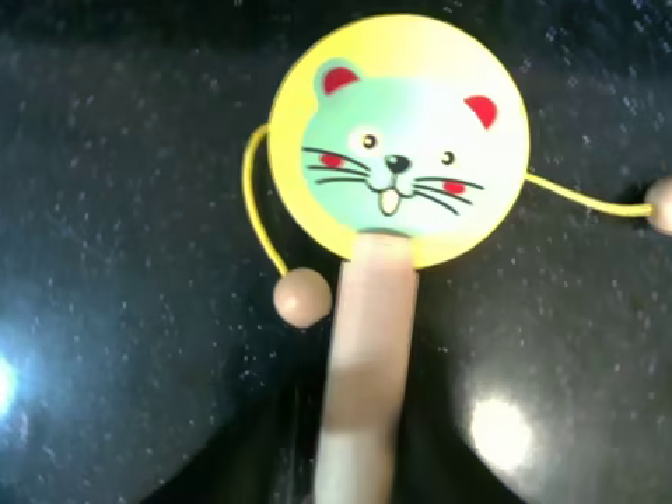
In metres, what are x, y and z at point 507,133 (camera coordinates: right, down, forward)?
(0.030, -0.021, 0.081)

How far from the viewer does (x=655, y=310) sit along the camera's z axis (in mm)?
95

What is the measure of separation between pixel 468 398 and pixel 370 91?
0.07 meters

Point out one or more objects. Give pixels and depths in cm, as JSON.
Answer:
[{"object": "rattle drum", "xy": [402, 144], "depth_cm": 8.0}]

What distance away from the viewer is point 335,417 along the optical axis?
0.08 metres

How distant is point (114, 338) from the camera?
0.10 meters

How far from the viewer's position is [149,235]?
9.8cm

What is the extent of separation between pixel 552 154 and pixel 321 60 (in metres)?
0.05

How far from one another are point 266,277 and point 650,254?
81 mm

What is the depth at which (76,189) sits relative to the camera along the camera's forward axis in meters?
0.10

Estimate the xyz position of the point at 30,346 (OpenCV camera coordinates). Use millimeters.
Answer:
(-66, 20, 99)

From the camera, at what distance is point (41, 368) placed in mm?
99

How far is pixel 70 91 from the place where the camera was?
98 millimetres

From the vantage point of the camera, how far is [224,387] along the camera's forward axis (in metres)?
0.10

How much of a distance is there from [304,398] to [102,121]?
73mm
